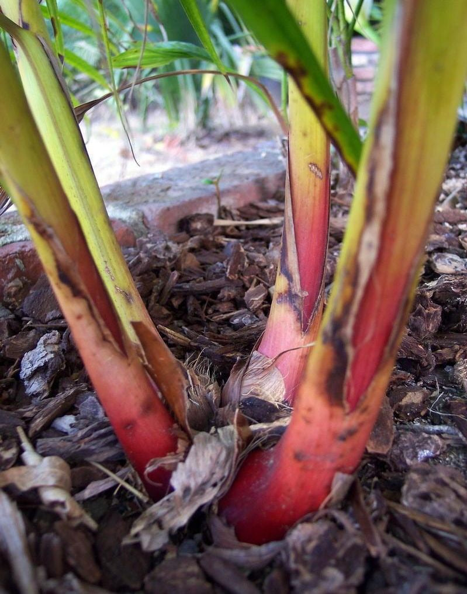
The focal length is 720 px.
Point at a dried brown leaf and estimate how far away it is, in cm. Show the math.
Position in the image: (189, 486)
Opposite edges: (142, 546), (236, 429)
Size in pixels = sqrt((236 - 142)^2 + (546 - 429)^2) = 150 px
True size: about 8.0 cm
Depth = focal length * true size / size in pixels = 720 * 8.0 / 150 = 38.4 cm
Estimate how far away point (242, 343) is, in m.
0.53
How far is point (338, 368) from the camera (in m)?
0.34
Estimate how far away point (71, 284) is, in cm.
35.1
